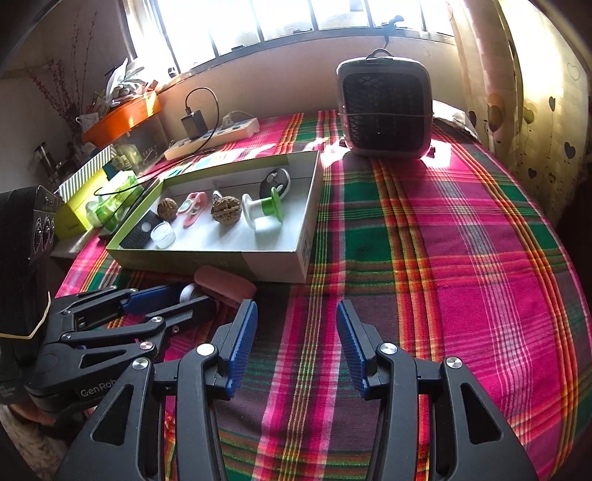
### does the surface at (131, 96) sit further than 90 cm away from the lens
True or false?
False

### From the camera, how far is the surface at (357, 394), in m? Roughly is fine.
Roughly 0.11 m

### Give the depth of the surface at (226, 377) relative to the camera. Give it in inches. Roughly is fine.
Roughly 3 in

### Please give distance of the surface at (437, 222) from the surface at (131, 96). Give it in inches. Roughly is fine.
Roughly 28 in

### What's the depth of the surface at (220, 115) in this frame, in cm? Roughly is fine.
Roughly 56 cm

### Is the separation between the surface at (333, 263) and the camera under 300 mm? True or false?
True

